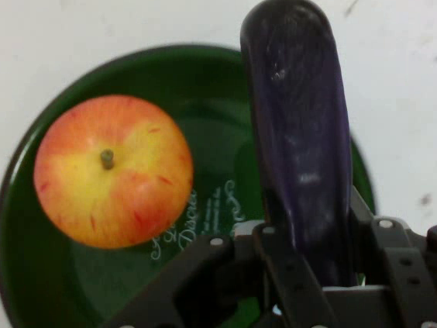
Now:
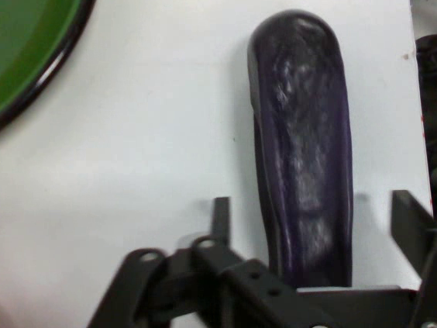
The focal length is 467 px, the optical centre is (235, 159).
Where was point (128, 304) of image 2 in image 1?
on the gripper
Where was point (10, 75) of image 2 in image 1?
hidden
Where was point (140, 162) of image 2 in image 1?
out of view
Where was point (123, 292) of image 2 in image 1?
on the gripper
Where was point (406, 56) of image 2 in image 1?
out of view
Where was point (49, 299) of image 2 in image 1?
out of view
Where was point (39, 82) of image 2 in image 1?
out of view
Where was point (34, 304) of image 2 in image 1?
out of view
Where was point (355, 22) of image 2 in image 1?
out of view
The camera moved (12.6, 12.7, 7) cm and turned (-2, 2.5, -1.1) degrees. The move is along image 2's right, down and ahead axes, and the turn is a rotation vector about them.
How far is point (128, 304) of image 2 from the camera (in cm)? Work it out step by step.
In image 1: it moves with the camera, so can't triangulate
Depth by eye ≈ 11.4 cm
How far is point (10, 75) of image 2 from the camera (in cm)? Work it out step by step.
In image 1: hidden, so can't triangulate
Depth by eye ≈ 21.5 cm
